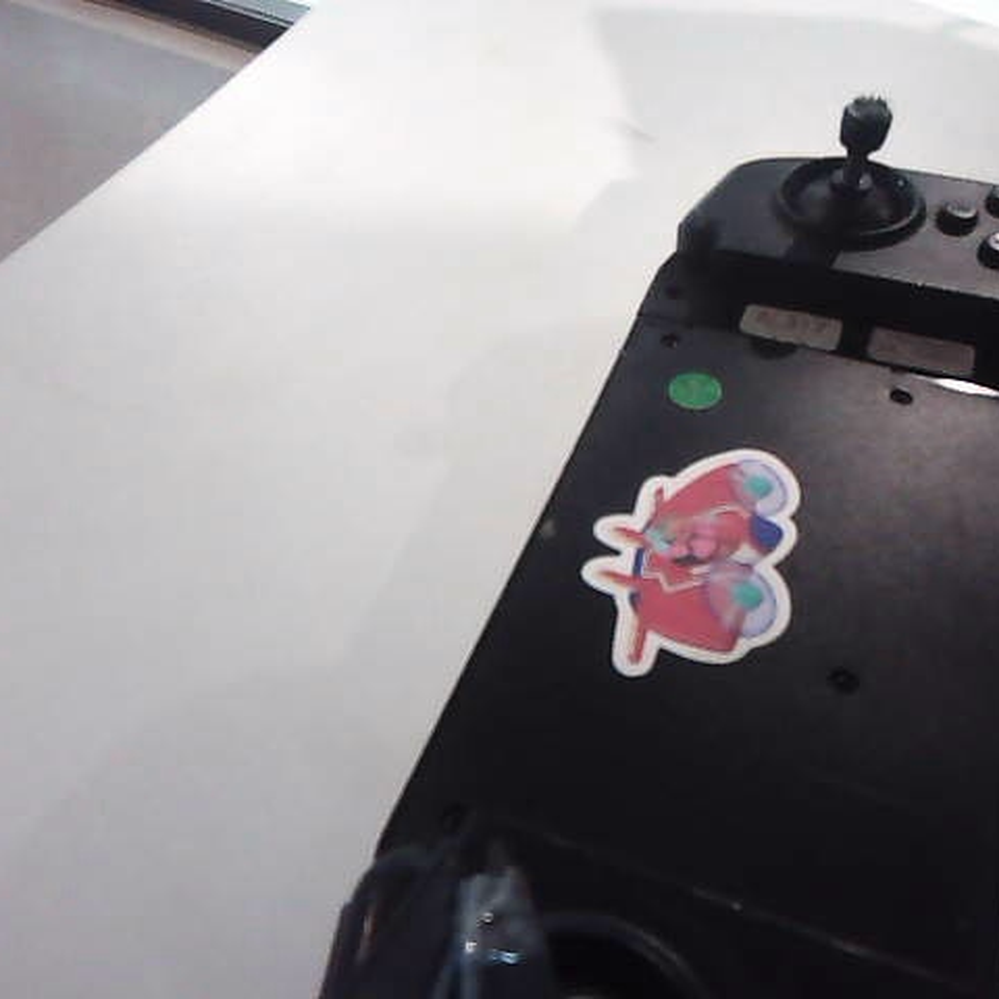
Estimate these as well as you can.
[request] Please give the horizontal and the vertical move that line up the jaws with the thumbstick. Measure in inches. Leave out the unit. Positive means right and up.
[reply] (2.6, 2.1)
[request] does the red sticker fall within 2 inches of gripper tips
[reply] No
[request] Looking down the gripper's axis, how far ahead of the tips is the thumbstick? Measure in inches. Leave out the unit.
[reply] 5.3
